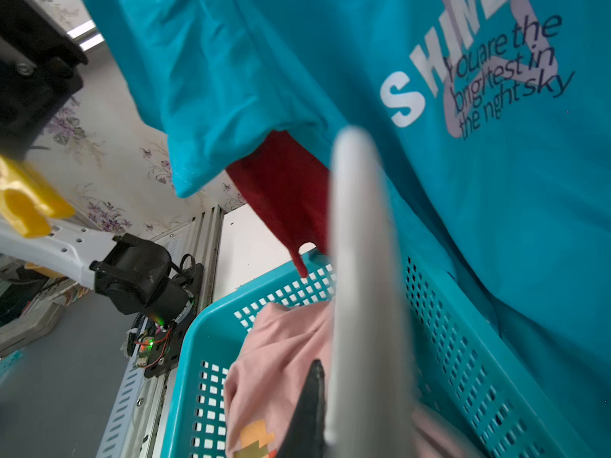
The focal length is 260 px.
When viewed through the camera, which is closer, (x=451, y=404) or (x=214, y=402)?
(x=451, y=404)

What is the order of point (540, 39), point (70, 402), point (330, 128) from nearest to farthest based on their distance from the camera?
point (330, 128), point (540, 39), point (70, 402)

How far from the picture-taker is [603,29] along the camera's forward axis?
0.183m

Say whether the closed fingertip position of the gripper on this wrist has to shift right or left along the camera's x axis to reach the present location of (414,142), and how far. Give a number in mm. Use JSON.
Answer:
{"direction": "right", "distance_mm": 71}

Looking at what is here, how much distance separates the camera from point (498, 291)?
0.709 ft

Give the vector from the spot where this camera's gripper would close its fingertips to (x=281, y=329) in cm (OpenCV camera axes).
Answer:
(-3.2, 4.5, 17.0)

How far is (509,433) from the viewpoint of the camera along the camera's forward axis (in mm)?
158

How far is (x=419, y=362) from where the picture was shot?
0.261 metres

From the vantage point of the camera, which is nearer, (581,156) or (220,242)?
(581,156)

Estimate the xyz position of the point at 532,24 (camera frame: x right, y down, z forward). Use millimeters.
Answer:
(178, -149, 184)

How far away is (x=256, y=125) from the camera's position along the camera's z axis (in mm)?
139

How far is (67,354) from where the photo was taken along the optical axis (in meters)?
0.546

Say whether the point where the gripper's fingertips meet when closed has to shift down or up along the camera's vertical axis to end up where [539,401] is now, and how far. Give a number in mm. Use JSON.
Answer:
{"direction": "down", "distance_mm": 40}

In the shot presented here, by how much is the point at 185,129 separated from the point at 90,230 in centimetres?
35.4

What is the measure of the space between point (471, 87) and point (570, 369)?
230 mm

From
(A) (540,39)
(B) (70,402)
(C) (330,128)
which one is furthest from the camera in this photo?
(B) (70,402)

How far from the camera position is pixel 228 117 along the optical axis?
0.454 feet

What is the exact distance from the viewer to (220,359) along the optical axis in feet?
0.955

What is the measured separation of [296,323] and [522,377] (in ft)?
0.611

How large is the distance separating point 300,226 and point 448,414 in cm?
21.1

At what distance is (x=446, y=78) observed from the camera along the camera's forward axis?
169 millimetres

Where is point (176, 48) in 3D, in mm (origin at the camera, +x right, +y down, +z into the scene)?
(-62, -82, 131)

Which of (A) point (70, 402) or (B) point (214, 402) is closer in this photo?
(B) point (214, 402)

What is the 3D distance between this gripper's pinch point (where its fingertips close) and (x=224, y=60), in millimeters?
144

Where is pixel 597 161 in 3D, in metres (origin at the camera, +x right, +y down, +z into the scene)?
(0.283, -0.061, 0.221)

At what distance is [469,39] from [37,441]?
2.336 feet

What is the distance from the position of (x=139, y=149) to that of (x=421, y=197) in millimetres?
652
